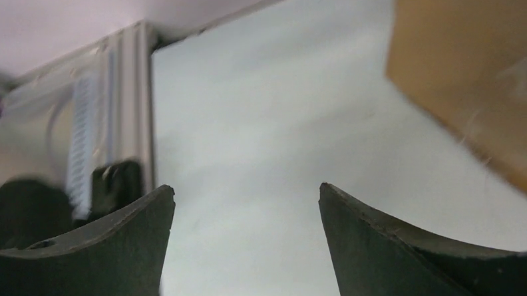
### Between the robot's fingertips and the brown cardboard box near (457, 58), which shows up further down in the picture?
The robot's fingertips are further down in the picture.

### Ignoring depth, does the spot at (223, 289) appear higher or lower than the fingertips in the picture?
In the picture, the spot at (223, 289) appears lower than the fingertips.

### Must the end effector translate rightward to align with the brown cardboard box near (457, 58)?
Yes.

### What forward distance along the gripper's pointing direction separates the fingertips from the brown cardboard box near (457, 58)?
Around 139 mm forward.

